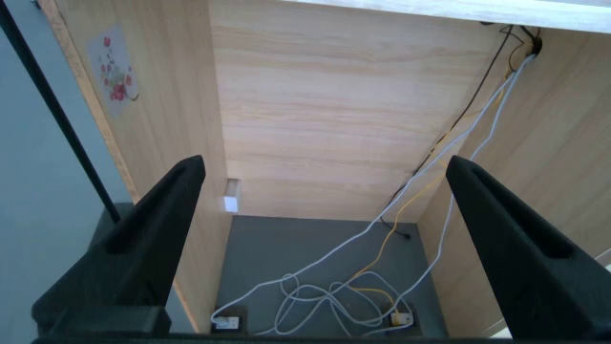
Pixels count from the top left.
Is point <516, 78> or is point <348, 262> the farther one from the camera?
point <348, 262>
Ranking point <282, 164> and point <420, 41> by distance from the camera, which comes out farther?
point <282, 164>
which is nearer, point <28, 235> or point <357, 161>
point <357, 161>
I'm wondering how far point <516, 78> is from point <357, 161>.
roughly 47.7 centimetres
What's the camera's distance to point <158, 64>?
roughly 44.7 centimetres
